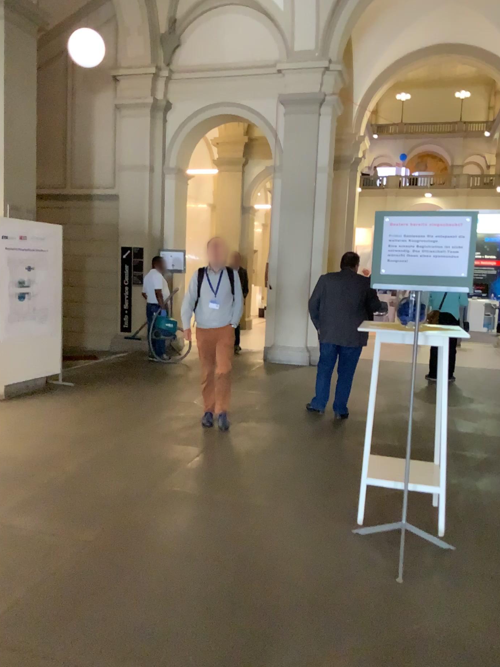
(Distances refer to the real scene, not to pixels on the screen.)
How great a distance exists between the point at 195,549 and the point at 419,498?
5.18 ft

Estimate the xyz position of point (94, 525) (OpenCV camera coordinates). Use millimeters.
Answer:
(-873, 1081, 3229)

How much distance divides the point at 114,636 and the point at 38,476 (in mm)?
1888

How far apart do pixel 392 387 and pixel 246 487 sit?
48.6 inches

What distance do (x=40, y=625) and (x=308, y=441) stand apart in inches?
117

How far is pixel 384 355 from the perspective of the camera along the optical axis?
3238 mm

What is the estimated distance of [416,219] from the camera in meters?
2.90

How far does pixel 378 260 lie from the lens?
3006mm

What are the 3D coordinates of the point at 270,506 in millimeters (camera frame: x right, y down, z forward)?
(130, 1087, 3602)

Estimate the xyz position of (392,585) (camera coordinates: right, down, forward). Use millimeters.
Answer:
(683, 1206, 2752)

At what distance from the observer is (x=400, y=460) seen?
3700 mm

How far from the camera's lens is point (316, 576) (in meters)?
2.80

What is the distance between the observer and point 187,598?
256 centimetres

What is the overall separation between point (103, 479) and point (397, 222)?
101 inches

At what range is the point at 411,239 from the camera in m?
2.93

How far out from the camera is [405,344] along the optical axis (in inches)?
123

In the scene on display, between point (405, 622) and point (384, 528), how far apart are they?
875mm

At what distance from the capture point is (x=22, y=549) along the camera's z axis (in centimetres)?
294
